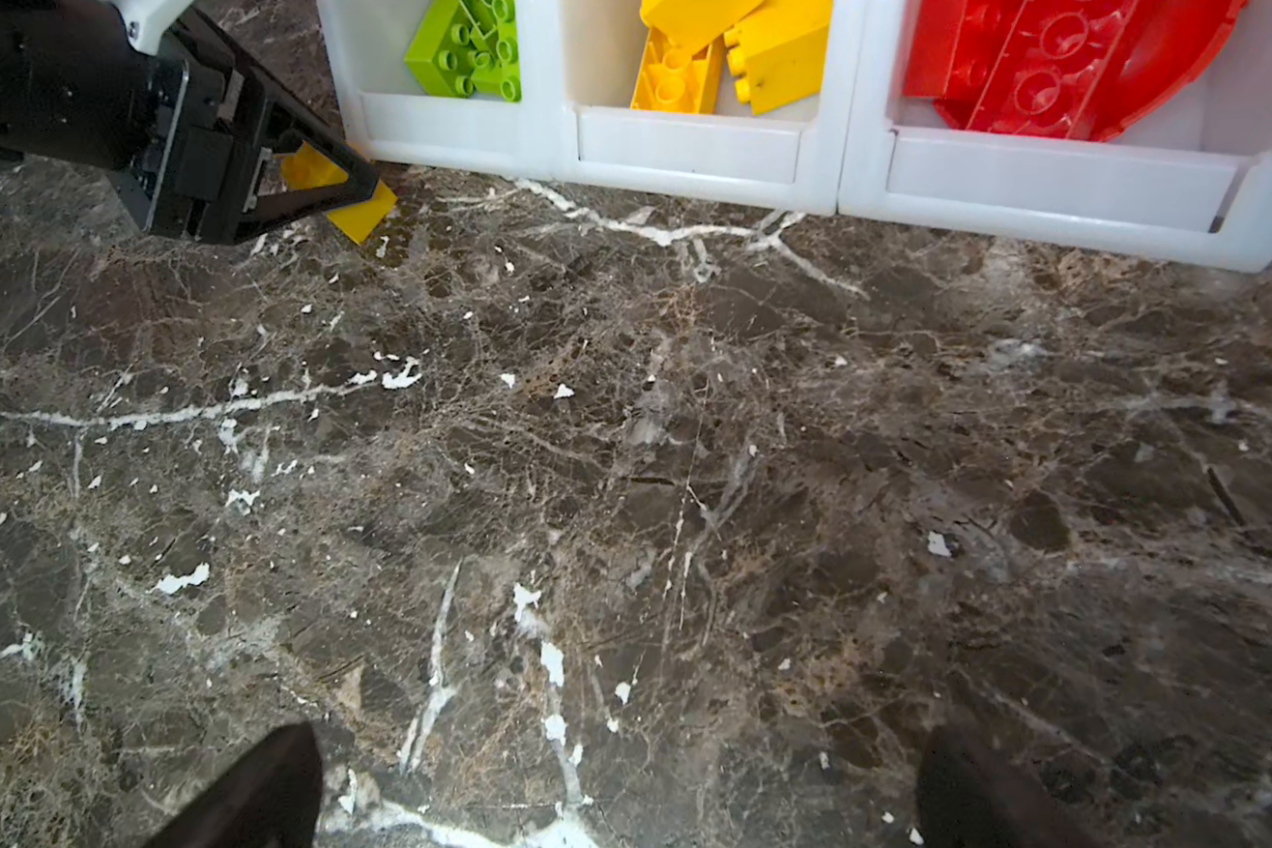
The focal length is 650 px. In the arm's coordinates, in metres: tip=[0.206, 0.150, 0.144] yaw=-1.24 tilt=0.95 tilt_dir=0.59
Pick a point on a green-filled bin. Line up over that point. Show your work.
Green-filled bin: at (435, 129)
Spot straight below the gripper: (742, 734)
Gap right in the picture ≈ -0.113 m
Gap up in the picture ≈ 0.233 m
Picture right, in the arm's axes = (cos(yaw), sin(yaw)) = (cos(-1.24), sin(-1.24)) = (0.325, -0.946)
Picture up, in the arm's axes = (-sin(yaw), cos(yaw)) = (0.946, 0.325)
Move = gap right * picture right + gap up * picture up = -0.113 * (0.325, -0.946) + 0.233 * (0.946, 0.325) = (0.184, 0.183) m
Goal = tip + move = (0.206, 0.150) + (0.184, 0.183) = (0.390, 0.333) m
Distance to move = sqrt(0.184^2 + 0.183^2) = 0.260 m
Lined up already (within 0.02 m)? 0.260 >= 0.02, so no
